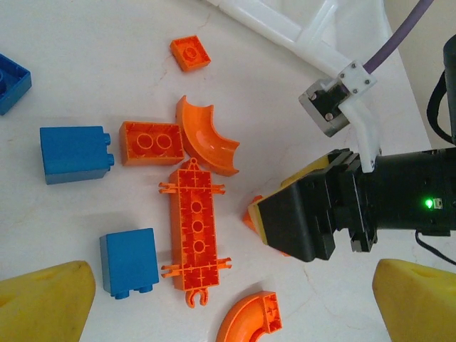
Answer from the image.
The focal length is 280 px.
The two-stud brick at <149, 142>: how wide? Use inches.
1.4 in

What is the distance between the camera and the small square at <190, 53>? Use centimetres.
29.1 cm

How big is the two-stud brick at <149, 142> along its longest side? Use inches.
1.9 in

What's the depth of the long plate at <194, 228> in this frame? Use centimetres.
23.3 cm

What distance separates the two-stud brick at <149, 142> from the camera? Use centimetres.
23.1 cm

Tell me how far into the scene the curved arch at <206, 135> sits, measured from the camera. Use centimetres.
26.7 cm

